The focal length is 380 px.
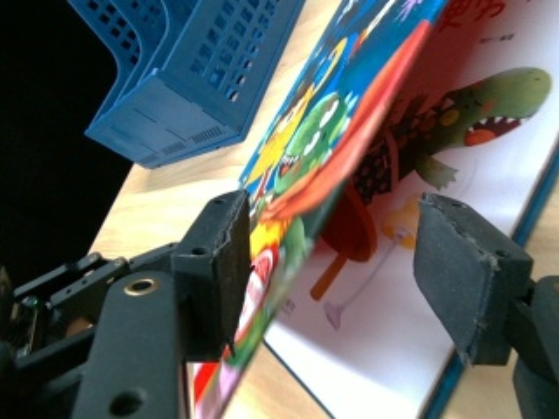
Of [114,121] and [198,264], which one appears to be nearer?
[198,264]

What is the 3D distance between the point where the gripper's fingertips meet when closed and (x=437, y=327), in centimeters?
6.4

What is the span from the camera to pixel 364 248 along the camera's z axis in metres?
0.185

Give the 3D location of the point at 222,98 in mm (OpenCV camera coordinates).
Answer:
(-51, -100, 346)

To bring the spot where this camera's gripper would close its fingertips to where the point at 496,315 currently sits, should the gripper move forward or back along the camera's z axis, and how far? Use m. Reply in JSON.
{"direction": "back", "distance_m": 0.042}

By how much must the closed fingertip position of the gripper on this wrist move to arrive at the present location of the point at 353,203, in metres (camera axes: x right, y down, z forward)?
(0.025, -0.010, 0.093)

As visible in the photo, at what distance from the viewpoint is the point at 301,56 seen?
13.66 inches

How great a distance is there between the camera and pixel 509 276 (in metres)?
0.066

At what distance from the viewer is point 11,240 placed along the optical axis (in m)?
1.059

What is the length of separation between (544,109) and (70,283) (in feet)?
0.919

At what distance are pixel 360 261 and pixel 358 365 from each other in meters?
0.048

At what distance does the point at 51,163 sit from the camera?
1102mm

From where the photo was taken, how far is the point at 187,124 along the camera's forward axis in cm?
37.3

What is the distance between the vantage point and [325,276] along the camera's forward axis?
0.196 m

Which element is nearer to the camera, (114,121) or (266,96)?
(266,96)

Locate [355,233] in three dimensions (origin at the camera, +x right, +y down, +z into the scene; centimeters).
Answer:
(3.9, 1.2, 19.4)

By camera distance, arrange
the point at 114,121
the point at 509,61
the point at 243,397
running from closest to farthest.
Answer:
the point at 509,61
the point at 243,397
the point at 114,121

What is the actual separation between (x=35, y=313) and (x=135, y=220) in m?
0.269

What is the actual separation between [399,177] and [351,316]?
0.073m

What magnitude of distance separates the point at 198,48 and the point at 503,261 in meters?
0.326

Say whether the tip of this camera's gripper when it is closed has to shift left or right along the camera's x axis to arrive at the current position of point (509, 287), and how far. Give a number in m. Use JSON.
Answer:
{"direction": "right", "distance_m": 0.026}

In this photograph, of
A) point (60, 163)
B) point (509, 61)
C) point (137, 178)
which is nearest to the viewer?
point (509, 61)

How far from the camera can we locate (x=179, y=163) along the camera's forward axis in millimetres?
470

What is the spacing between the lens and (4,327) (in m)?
0.223

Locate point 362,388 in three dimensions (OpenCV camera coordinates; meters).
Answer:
(0.034, 0.072, 0.151)

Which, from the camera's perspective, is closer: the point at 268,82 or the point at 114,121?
the point at 268,82

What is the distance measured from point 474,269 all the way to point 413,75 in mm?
173
